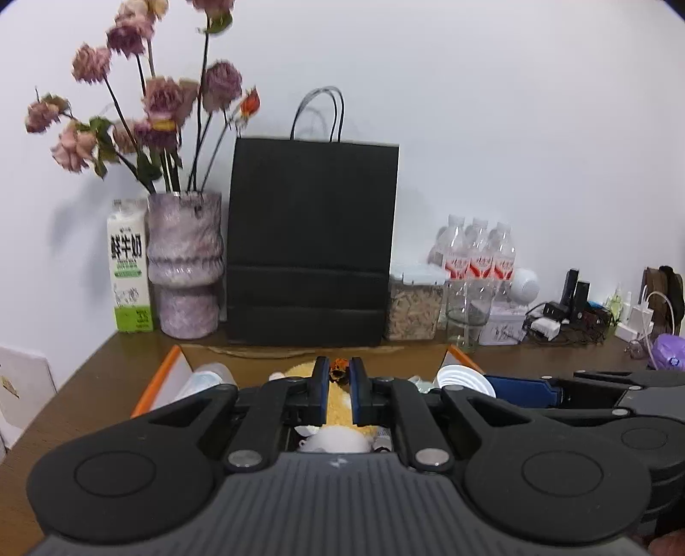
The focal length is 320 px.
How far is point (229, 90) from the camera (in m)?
0.335
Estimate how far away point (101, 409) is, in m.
0.281
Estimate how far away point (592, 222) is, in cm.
66.2
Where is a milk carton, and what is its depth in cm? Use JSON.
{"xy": [129, 270], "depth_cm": 45.6}
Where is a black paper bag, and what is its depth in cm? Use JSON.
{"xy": [313, 244], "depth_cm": 47.7}
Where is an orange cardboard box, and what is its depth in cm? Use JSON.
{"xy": [161, 379], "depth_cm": 25.9}
